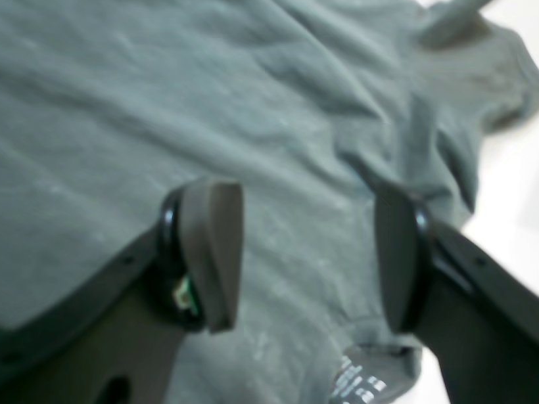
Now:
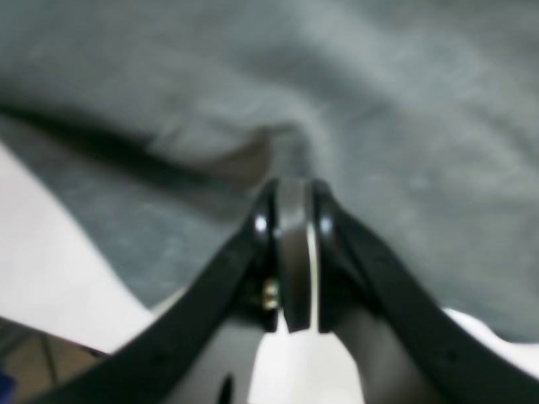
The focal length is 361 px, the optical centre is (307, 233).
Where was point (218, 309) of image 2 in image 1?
on the gripper
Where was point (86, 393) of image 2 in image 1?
on the gripper
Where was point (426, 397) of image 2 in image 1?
on the gripper
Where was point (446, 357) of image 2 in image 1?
on the gripper
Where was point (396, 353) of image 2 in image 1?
on the gripper
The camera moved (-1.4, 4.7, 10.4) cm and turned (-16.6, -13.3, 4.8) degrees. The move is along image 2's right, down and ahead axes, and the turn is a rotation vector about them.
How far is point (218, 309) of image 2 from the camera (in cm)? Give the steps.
Match in image 1: it moves with the camera, so can't triangulate
Estimated depth ≈ 6.8 cm
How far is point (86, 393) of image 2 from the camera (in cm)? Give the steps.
Match in image 1: it moves with the camera, so can't triangulate
Estimated depth ≈ 5.0 cm
